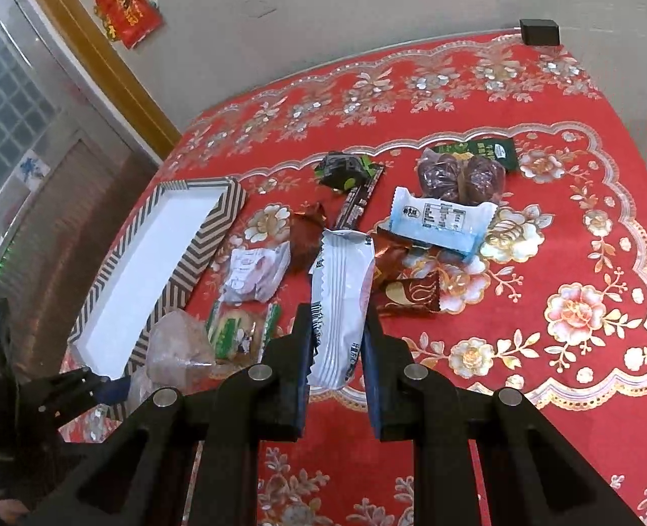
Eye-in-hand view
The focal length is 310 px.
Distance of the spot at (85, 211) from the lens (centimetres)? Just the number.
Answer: 63.4
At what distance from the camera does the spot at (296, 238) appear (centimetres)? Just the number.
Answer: 26.7
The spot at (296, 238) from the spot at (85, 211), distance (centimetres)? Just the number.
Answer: 71.3
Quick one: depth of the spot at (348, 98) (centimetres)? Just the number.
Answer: 42.7
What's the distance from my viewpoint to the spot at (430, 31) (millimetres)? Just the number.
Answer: 443
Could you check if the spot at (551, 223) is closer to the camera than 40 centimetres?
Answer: Yes.
